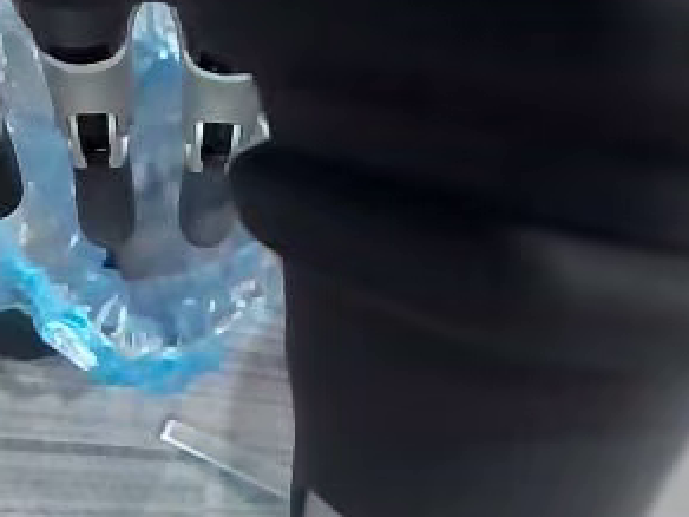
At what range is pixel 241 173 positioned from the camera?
74 millimetres

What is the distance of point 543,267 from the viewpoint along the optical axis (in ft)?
0.194

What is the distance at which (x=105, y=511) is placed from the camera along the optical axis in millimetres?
599

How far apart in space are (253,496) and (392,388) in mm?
682

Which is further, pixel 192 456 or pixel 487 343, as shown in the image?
pixel 192 456

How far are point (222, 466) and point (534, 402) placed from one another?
66.4 centimetres

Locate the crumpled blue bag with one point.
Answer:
(156,329)

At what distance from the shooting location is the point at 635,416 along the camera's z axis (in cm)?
6.9

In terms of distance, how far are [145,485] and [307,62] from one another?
638 mm

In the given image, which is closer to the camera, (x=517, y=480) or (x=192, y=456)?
(x=517, y=480)

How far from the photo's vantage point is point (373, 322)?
0.224 ft

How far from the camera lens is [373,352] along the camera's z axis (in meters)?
0.069

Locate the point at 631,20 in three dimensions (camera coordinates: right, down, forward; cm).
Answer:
(1.8, -1.5, 5.2)

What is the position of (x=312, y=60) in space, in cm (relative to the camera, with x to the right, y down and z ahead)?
(-0.3, -1.6, 6.0)

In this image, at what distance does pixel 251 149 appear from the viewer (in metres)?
0.074

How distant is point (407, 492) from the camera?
0.241 feet
